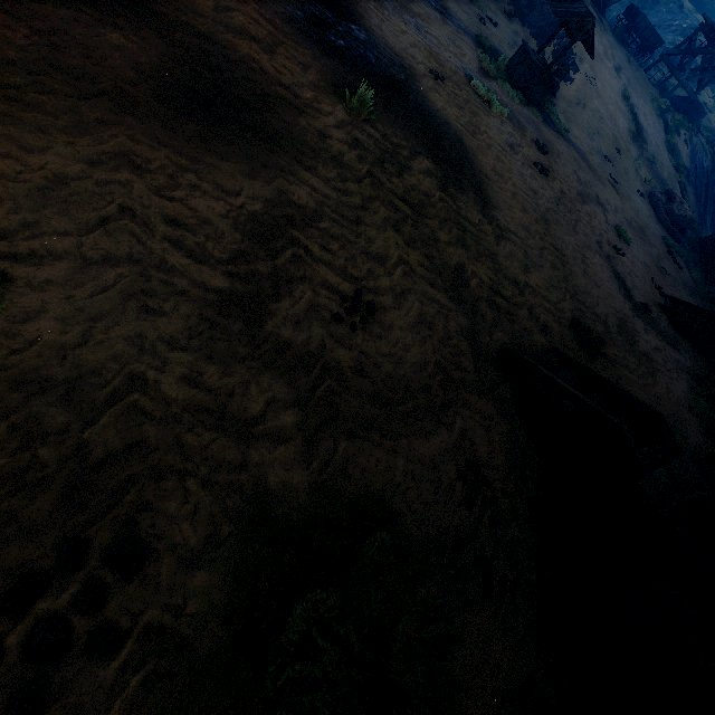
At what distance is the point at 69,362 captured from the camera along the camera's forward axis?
7.02ft

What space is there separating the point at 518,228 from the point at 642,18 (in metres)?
30.5

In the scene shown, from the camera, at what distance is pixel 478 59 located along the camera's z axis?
1082cm

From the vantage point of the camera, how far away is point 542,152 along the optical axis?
9.89m

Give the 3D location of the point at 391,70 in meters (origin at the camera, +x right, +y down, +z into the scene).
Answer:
(0.64, -5.36, 6.68)

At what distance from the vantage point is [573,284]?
7.11 meters

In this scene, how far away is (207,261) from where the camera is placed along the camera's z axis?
2.93 metres

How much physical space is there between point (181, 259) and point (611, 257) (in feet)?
35.0

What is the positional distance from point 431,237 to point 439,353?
74.8 inches

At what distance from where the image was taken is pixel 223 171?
342 centimetres

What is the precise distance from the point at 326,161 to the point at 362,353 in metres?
2.61

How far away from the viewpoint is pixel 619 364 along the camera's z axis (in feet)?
20.8

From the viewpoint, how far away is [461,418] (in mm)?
3766

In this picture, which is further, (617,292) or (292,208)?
(617,292)

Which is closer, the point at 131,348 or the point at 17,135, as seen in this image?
the point at 131,348

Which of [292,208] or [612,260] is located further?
[612,260]

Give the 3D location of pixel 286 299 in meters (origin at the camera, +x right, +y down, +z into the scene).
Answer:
(-0.63, -0.51, 3.18)

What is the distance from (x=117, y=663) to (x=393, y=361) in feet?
9.16

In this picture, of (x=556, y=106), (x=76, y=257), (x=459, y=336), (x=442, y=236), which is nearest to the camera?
(x=76, y=257)

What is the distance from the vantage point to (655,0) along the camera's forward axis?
35969mm

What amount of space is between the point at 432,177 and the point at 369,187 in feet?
5.61

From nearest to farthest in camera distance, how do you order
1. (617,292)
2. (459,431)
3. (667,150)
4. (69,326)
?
(69,326) → (459,431) → (617,292) → (667,150)

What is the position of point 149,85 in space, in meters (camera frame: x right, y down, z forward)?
(-2.00, -2.61, 3.43)
